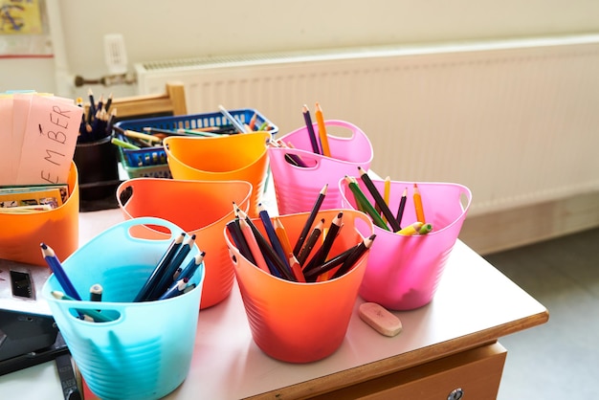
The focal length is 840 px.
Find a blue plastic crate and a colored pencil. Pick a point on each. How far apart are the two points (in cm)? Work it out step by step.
Blue plastic crate: at (180, 123), depth ≈ 136.4 cm
Colored pencil: at (272, 233), depth ≈ 93.6 cm
Gap in the image plane ≈ 22.9 cm
Depth gap = 136.4 − 93.6 = 42.8 cm
Total distance = √(gap in the image plane² + depth gap²) = √(22.9² + 42.8²) = 48.5 cm
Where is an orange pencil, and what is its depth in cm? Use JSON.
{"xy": [321, 131], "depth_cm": 116.7}
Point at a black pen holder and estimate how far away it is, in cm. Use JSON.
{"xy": [97, 168], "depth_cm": 124.6}
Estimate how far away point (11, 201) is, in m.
1.037
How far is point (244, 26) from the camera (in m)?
1.835
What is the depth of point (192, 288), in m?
0.877
